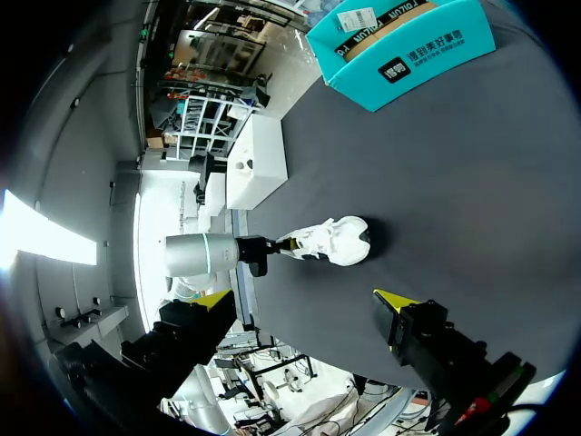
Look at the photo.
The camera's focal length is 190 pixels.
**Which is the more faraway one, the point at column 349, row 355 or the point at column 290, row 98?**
point at column 290, row 98

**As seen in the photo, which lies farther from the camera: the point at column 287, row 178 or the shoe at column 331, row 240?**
point at column 287, row 178

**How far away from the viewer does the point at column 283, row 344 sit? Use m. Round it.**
1.79

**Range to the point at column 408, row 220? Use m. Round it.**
0.34

